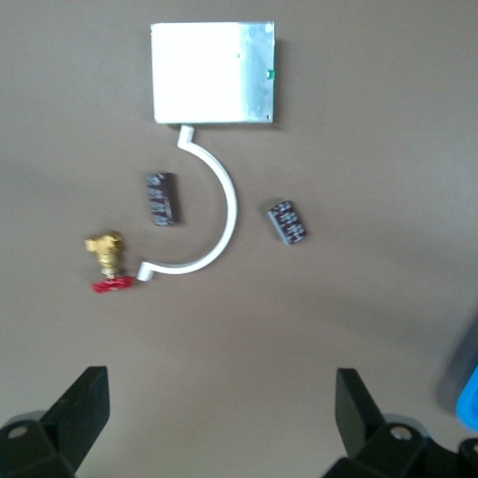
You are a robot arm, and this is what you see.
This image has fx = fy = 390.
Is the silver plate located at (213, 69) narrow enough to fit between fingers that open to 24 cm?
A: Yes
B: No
A

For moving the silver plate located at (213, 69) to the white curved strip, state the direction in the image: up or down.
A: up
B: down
B

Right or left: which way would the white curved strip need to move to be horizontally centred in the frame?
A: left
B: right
B

